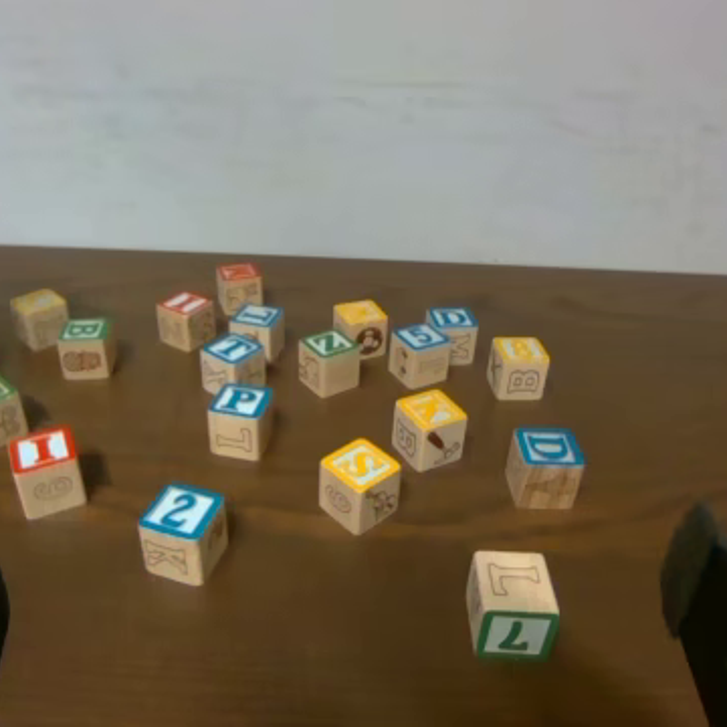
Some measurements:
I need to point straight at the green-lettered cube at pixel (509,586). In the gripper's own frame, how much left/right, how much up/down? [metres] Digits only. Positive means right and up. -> (0.071, -0.115)
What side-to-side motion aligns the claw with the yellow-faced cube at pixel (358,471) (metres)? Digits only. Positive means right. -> 0.014
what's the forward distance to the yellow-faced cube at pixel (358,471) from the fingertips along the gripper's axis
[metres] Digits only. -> 0.190
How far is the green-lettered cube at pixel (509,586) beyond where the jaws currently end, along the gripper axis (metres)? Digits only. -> 0.124
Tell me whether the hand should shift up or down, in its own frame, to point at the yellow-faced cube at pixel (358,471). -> down
